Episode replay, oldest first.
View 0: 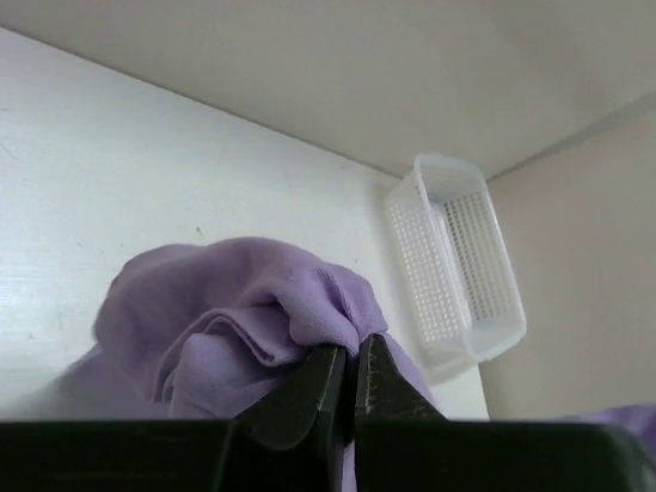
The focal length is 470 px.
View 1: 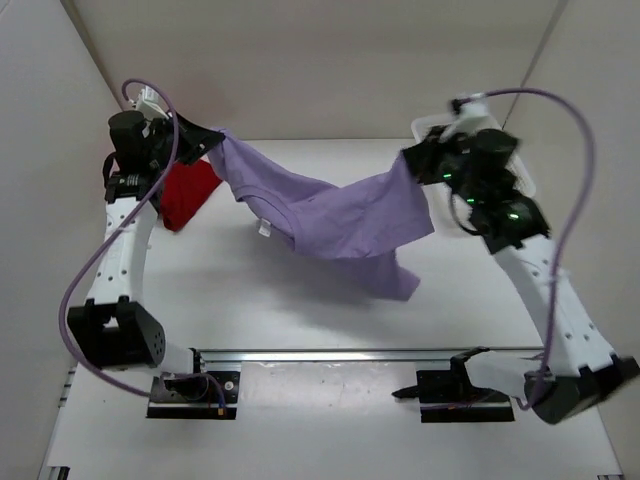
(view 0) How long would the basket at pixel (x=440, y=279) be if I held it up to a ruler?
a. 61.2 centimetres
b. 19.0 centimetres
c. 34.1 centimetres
c
